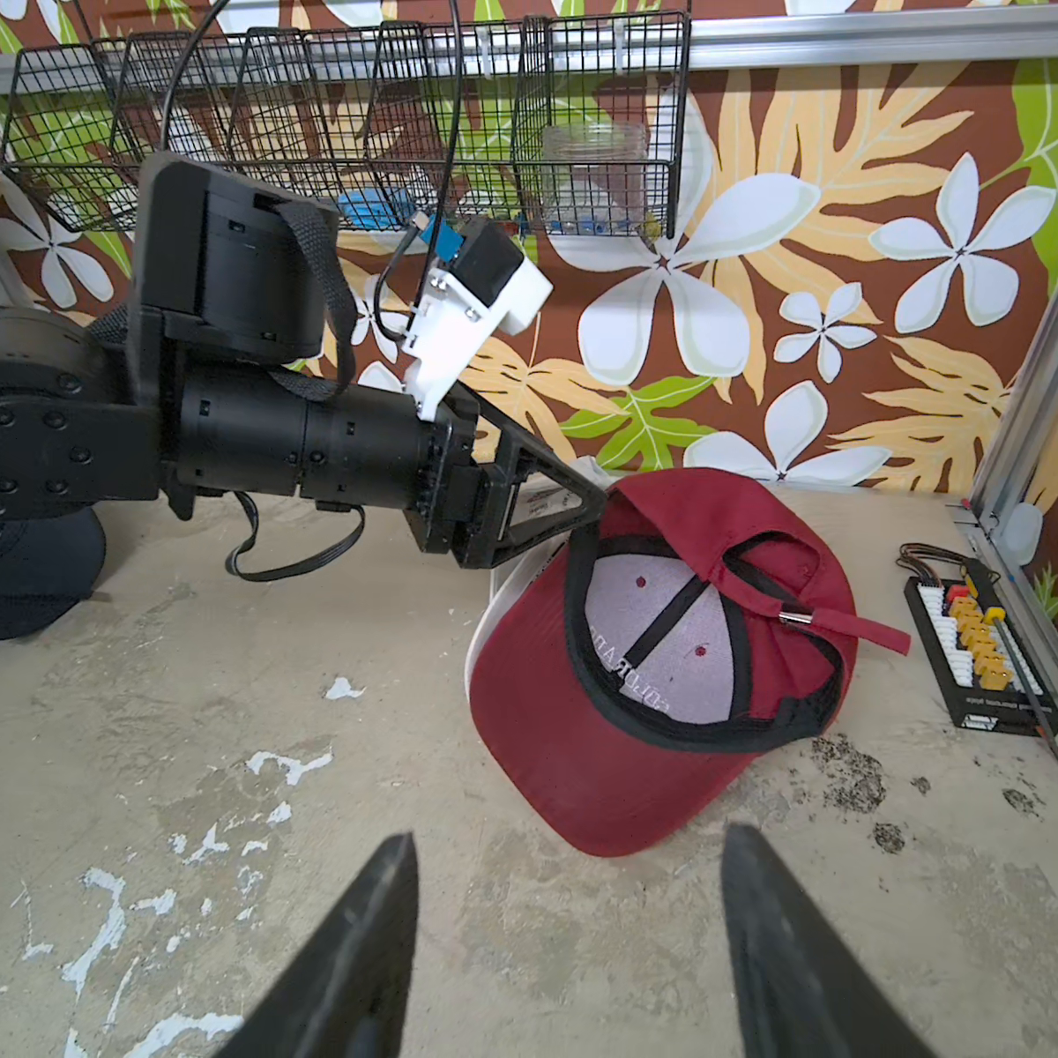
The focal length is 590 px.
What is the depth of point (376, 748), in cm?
44.1
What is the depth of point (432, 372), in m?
0.296
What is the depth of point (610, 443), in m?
0.735
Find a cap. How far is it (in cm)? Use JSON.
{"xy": [672, 655], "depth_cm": 46.2}
